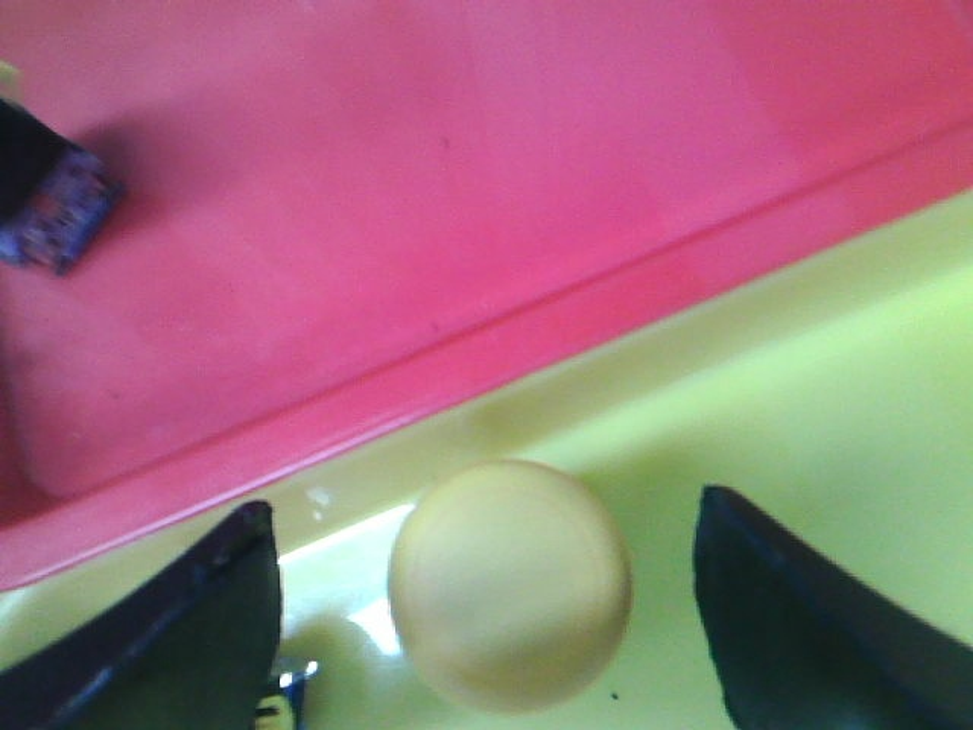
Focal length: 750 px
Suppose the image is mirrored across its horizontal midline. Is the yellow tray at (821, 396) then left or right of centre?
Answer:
right
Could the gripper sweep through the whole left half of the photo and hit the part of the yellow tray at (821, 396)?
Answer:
no
